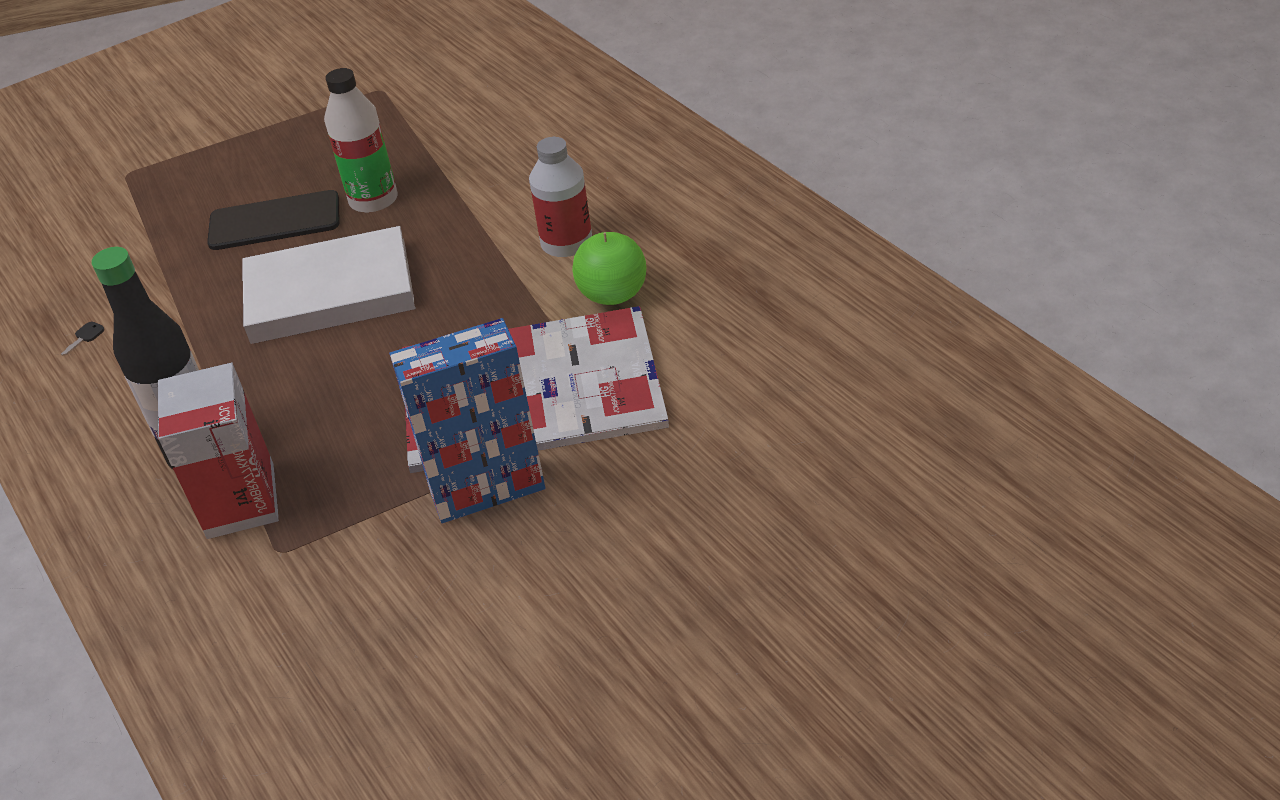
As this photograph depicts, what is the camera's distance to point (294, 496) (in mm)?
1235

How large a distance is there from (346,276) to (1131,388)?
1363 mm

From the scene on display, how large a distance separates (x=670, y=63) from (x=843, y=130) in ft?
1.546

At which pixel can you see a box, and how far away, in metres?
(470,418), 1.128 metres

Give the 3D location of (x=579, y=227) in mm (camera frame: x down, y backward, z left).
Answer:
(-181, -1432, 63)

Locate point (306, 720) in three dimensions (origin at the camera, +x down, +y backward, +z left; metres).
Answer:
(0.250, -1.065, 0.260)

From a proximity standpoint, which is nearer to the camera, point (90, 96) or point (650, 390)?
point (650, 390)

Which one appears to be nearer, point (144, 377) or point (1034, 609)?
point (1034, 609)

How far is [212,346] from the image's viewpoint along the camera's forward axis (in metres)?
1.396

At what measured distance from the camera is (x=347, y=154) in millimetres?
1485

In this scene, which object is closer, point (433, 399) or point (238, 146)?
point (433, 399)

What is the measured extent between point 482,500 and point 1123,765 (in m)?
0.558

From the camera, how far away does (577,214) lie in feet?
4.659

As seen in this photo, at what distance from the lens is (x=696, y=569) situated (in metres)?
1.136

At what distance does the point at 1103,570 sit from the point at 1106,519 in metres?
0.055

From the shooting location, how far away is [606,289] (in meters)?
1.347

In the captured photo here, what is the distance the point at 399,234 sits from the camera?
4.793ft

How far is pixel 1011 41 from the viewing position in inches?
117.82
